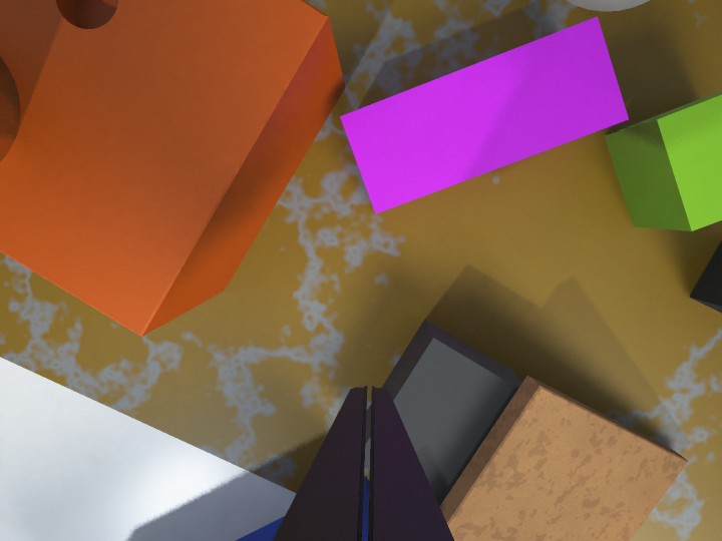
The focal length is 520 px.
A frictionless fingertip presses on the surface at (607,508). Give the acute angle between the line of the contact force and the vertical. 23 deg.
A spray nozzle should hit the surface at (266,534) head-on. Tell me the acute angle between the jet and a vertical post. 90 deg.
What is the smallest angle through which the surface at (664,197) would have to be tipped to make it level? 90 deg.
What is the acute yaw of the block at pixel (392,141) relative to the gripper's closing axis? 22 deg.
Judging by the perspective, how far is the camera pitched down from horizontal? 83 deg.
